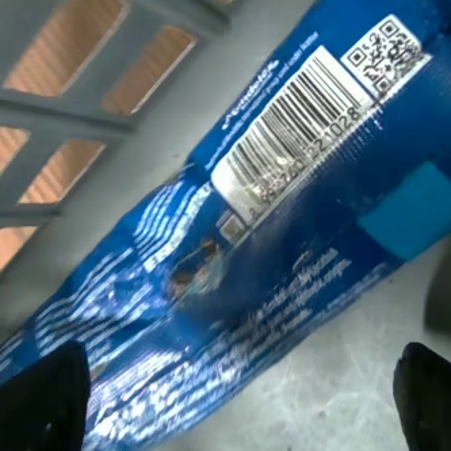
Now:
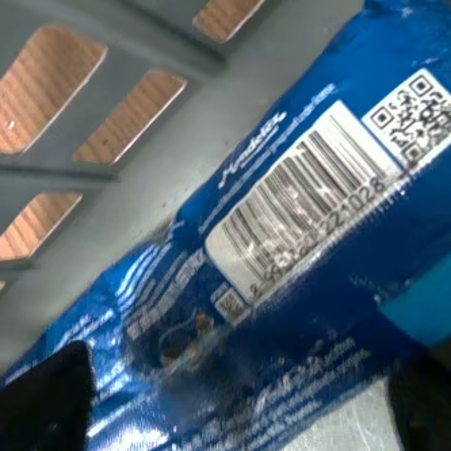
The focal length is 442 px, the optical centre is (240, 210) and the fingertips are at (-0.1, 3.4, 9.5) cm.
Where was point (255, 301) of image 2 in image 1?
[254, 222]
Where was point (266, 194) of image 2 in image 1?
[262, 129]
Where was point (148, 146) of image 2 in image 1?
[162, 100]
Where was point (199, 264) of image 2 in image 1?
[206, 195]
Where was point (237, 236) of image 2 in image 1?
[239, 167]
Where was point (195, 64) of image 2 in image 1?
[203, 22]
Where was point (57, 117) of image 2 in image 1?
[88, 63]
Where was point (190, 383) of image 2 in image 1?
[199, 305]
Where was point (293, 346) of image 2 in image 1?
[286, 259]
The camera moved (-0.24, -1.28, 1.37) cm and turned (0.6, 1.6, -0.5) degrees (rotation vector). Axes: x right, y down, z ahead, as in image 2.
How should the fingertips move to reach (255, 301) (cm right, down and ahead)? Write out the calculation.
Match in image 1: (254, 222)
Lens distortion: small
Without the rotation = (254, 222) rotated by (-0.6, -1.6, 0.5) degrees = (242, 227)
Disparity in y = 227 - 301 = -74 px
Pixels from centre = 227 - 210 = 17 px
Depth = (focal length × move down - pixels from centre × move ahead) / disparity = (442 × (-1.28) - 17 × 1.37) / (-74) = (-565.76 - 23.29) / (-74) = -589.05 / (-74) = 8.0 cm
Right of the camera = (x - centre x) × depth / focal length = (255 - 240) × 8.0 / 442 = 0.3 cm
Down from the camera = (y - centre y) × depth / focal length = (301 - 210) × 8.0 / 442 = 1.6 cm
Offset = (right, down, depth) - fingertips = (0.3, 1.6, 8.0) - (-0.1, 3.4, 9.5) = (0.4, -1.8, -1.5) cm
Would the fingertips close on that exact spot? no
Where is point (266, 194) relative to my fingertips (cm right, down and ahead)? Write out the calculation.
Match in image 1: (262, 129)
Lens distortion: small
Without the rotation = (262, 129) rotated by (-0.6, -1.6, 0.5) degrees = (250, 134)
Disparity in y = 134 - 194 = -60 px
Pixels from centre = 134 - 210 = -76 px
Depth = (focal length × move down - pixels from centre × move ahead) / disparity = (442 × (-1.28) - (-76) × 1.37) / (-60) = (-565.76 - (-104.12)) / (-60) = -461.64 / (-60) = 7.7 cm
Right of the camera = (x - centre x) × depth / focal length = (266 - 240) × 7.7 / 442 = 0.5 cm
Down from the camera = (y - centre y) × depth / focal length = (194 - 210) × 7.7 / 442 = -0.3 cm
Offset = (right, down, depth) - fingertips = (0.5, -0.3, 7.7) - (-0.1, 3.4, 9.5) = (0.6, -3.7, -1.8) cm
Would the fingertips close on that exact spot? no
